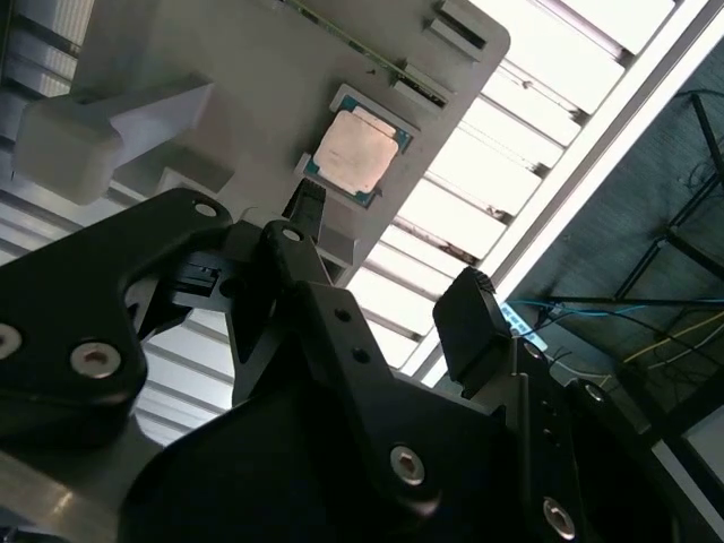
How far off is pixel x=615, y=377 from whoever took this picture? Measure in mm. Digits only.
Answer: 1363
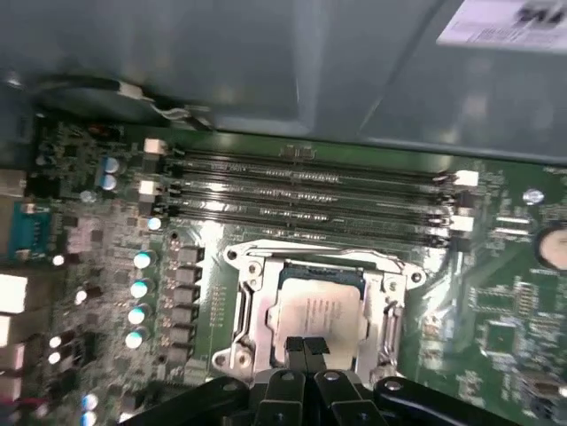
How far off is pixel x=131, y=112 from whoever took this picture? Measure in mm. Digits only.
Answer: 172
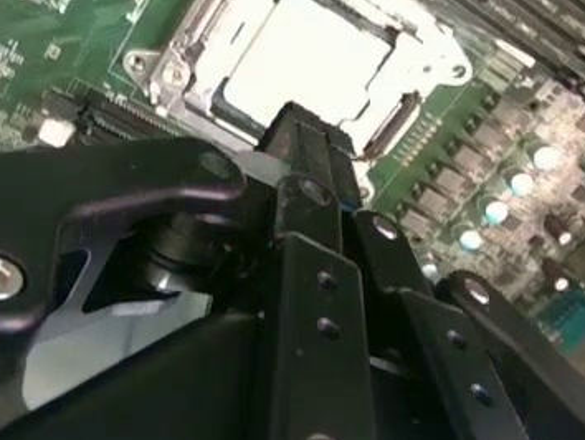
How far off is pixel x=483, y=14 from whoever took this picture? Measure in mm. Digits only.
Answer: 216
